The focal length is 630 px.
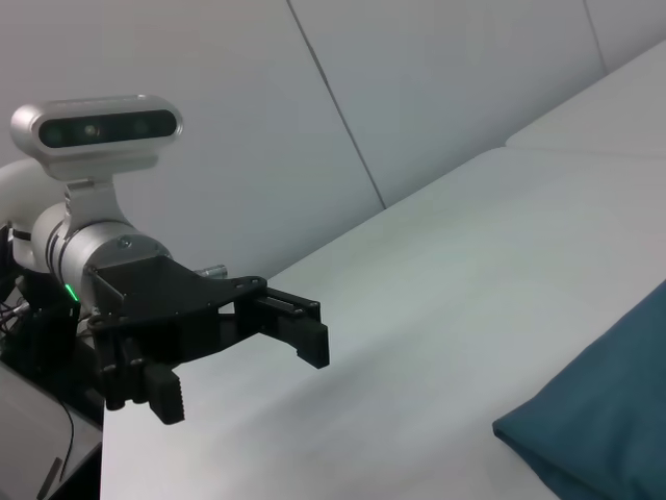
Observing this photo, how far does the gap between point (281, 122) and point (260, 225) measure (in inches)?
5.51

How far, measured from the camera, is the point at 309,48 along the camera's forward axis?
81.5 centimetres

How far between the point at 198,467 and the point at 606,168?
1.570 ft

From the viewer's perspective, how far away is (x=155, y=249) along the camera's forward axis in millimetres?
388

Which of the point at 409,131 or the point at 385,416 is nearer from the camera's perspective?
the point at 385,416

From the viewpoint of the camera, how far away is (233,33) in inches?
30.79

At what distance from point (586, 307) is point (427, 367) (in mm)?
122

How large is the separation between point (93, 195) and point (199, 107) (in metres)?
0.431

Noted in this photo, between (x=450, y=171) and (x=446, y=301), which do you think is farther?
(x=450, y=171)

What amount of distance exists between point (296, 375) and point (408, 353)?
0.113 metres

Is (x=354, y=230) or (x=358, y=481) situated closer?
(x=358, y=481)

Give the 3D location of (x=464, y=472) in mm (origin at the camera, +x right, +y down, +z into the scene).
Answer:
(72, 126, 364)

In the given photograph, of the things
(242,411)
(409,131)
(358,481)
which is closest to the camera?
(358,481)

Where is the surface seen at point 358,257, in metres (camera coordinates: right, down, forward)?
(0.023, 0.006, 0.746)

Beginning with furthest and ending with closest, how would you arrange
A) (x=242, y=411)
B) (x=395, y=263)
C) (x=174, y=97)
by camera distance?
(x=174, y=97) > (x=395, y=263) > (x=242, y=411)

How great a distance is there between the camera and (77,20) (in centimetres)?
72.6

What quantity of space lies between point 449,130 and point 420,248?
0.278 metres

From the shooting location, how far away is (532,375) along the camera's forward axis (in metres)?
0.411

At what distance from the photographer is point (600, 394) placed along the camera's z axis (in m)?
0.365

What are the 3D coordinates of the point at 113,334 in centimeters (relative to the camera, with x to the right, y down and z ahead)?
(-10.5, 3.8, 29.6)

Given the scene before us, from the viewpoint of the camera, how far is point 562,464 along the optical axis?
334 millimetres

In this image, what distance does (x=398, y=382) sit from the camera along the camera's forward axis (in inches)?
18.76

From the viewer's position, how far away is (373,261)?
2.344 ft
